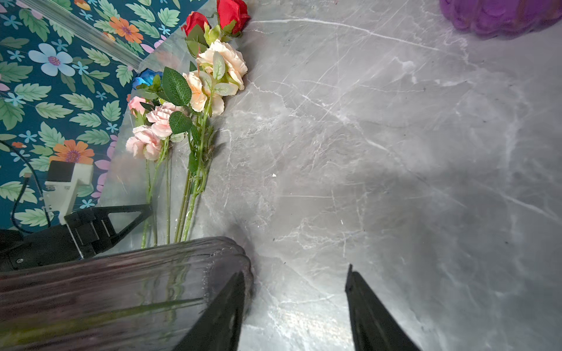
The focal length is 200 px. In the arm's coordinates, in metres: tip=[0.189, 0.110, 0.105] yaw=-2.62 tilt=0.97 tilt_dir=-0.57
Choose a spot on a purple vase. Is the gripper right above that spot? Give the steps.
Purple vase: pixel (490, 17)
Spot straight below the gripper: (354, 266)
Error right in the picture ≈ 0.129 m
Error up in the picture ≈ 0.169 m
Picture right, in the arm's axes = (cos(yaw), sin(yaw)) = (cos(-2.62), sin(-2.62)) = (-0.867, -0.498)
Picture up, in the arm's axes = (-sin(yaw), cos(yaw)) = (0.498, -0.867)
Move = error right × picture right + error up × picture up = 0.129 × (-0.867, -0.498) + 0.169 × (0.498, -0.867) = (-0.028, -0.211) m
Target = tip + move = (0.189, 0.110) + (-0.028, -0.211) = (0.161, -0.101) m
Distance to move = √((-0.028)² + (-0.211)²) = 0.213 m
Lined up (within 0.02 m)? 0.213 ≥ 0.02, so no
